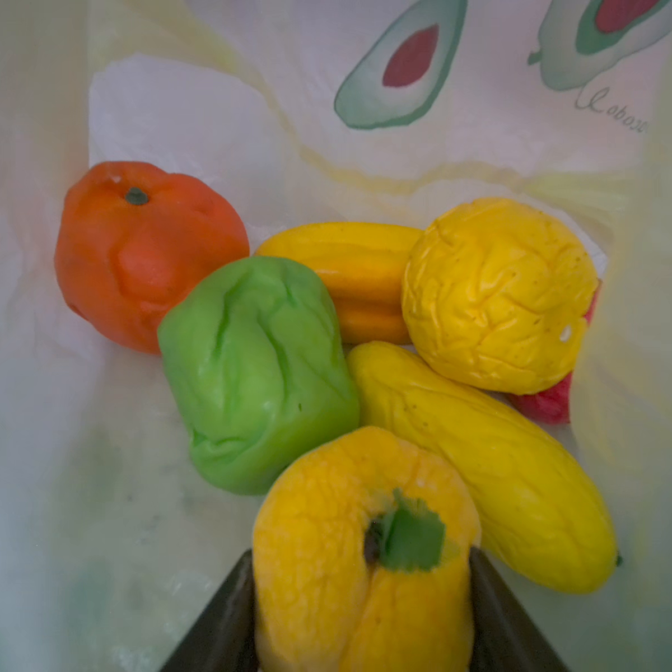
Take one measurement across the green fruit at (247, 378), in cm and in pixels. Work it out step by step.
Real span ≈ 5.7 cm
Opposite edges: (175, 400), (342, 349)
Span in pixels = √((342 - 175)² + (400 - 349)²) = 175 px
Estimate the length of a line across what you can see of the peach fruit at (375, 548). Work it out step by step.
Real span ≈ 4.5 cm
Opposite edges: (253, 548), (471, 548)
Span in pixels = 471 - 253 = 218 px
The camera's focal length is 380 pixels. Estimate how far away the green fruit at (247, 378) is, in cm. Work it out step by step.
Distance = focal length × real span / span in pixels = 380 × 5.7 / 175 = 12.4 cm
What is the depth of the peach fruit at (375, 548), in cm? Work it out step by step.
Distance = focal length × real span / span in pixels = 380 × 4.5 / 218 = 7.8 cm
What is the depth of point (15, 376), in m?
0.162
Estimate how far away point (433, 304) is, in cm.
13.0
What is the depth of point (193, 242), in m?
0.142
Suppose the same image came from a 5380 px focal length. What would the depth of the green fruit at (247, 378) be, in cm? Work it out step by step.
Distance = focal length × real span / span in pixels = 5380 × 5.7 / 175 = 175.2 cm
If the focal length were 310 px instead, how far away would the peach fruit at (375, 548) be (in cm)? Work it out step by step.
Distance = focal length × real span / span in pixels = 310 × 4.5 / 218 = 6.4 cm
